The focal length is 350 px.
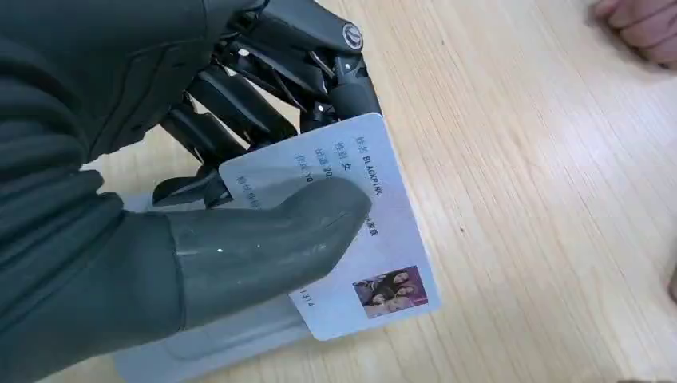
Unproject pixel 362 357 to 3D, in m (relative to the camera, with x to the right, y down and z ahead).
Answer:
(0.012, 0.081, 0.170)

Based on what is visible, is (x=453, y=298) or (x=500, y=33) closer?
(x=453, y=298)

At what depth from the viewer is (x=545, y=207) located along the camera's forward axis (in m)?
0.227

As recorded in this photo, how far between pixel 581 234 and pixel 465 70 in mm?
140

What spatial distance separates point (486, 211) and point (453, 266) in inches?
1.76

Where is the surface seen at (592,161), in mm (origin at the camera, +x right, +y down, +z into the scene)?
(187, -23, 252)

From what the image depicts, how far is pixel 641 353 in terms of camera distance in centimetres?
20.2

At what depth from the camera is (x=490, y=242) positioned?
0.682ft

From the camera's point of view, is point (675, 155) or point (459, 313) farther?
point (675, 155)

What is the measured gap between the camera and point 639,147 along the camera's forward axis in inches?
10.52

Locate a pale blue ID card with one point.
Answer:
(375, 240)

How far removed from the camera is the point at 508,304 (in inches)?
7.66

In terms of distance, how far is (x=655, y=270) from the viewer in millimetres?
226

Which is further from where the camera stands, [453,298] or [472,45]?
[472,45]

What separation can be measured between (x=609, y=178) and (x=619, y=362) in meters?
0.125

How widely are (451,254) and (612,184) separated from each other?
147mm

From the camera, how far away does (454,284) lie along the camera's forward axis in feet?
0.632

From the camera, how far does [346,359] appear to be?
0.555 feet
